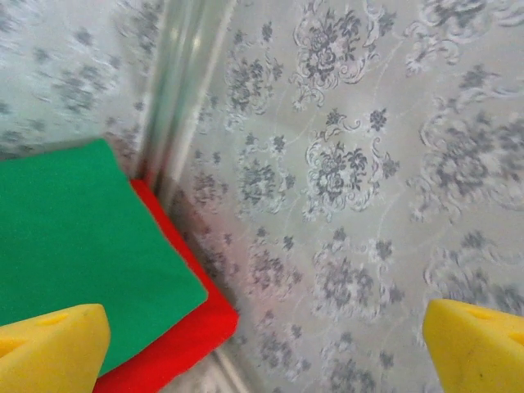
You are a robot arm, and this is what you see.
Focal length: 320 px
Query: Tell me the along-axis distance from the gripper's tips to the corner post at (176, 82). I need it in centimeters.
Result: 26.2
Query: Aligning with the corner post at (176, 82). Lateral correction? Vertical correction, in centimeters?
Result: left by 8.5, up by 4.0
